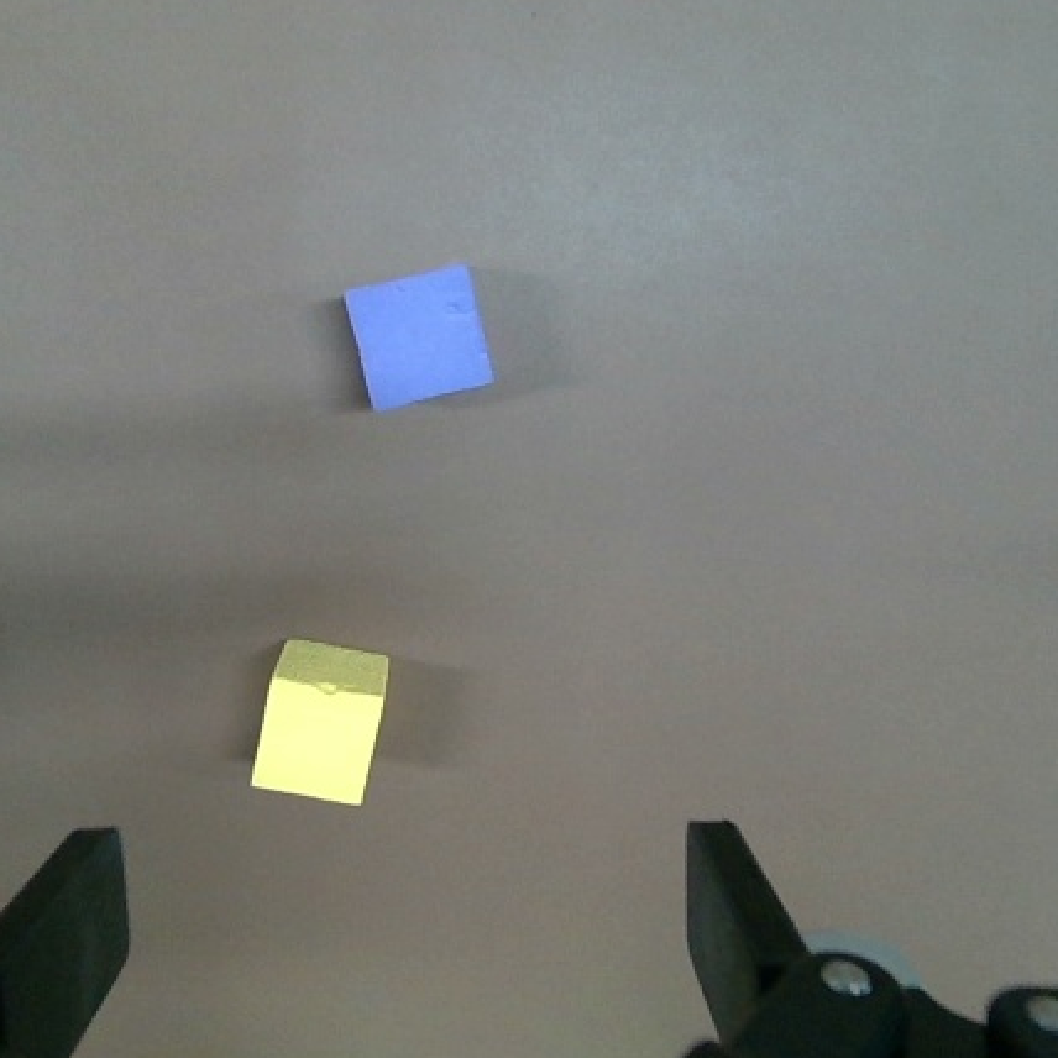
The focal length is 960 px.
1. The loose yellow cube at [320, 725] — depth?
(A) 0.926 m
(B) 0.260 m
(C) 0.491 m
C
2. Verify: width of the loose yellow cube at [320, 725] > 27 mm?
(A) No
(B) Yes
B
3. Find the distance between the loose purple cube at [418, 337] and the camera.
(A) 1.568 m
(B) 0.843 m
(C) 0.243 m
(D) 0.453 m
D
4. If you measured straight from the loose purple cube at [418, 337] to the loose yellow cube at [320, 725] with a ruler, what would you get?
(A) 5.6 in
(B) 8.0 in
B
